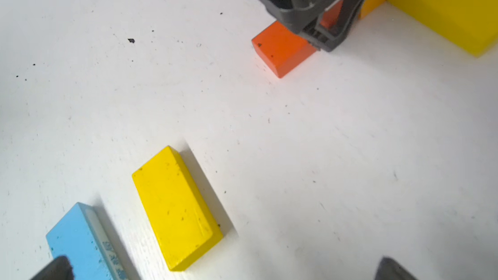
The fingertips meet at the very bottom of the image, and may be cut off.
fingertip-to-loose yellow block distance ... 8 centimeters
